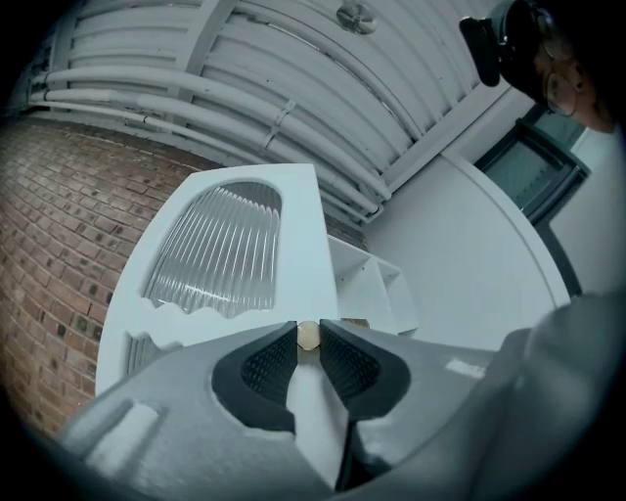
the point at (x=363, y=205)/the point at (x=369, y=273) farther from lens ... The point at (x=363, y=205).
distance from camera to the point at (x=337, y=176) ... 96 centimeters.
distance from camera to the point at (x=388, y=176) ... 124 centimeters.
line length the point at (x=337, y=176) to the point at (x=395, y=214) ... 69 centimeters.
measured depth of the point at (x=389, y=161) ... 123 centimeters.
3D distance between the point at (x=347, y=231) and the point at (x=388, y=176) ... 68 centimeters.
